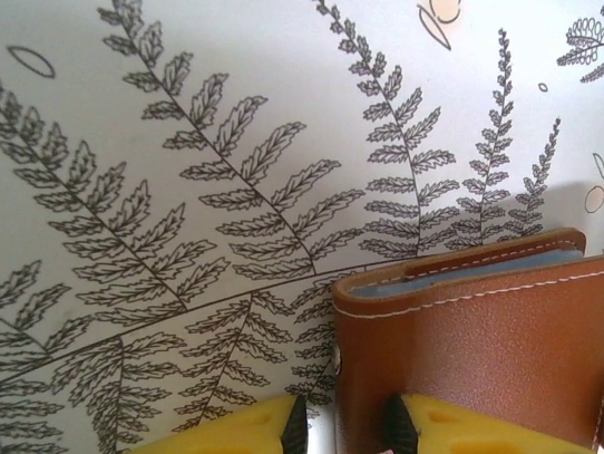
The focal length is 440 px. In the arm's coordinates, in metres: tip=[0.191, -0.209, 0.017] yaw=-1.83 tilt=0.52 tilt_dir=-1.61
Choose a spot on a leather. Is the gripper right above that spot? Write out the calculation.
Leather: pixel (519, 347)
Spot straight below the gripper: (349, 412)
Offset right in the image ≈ 0.037 m
Offset up in the image ≈ 0.011 m
Image right, in the arm's axes = (cos(yaw), sin(yaw)) = (cos(-1.83), sin(-1.83)) = (-0.256, -0.967)
Image up, in the arm's axes = (-sin(yaw), cos(yaw)) = (0.967, -0.256)
Move = offset right * image right + offset up * image up = 0.037 * (-0.256, -0.967) + 0.011 * (0.967, -0.256) = (0.001, -0.039) m
Goal = tip + move = (0.191, -0.209) + (0.001, -0.039) = (0.192, -0.248) m
Length of the move = sqrt(0.001^2 + (-0.039)^2) = 0.039 m
Lined up (within 0.02 m)? 0.039 >= 0.02, so no
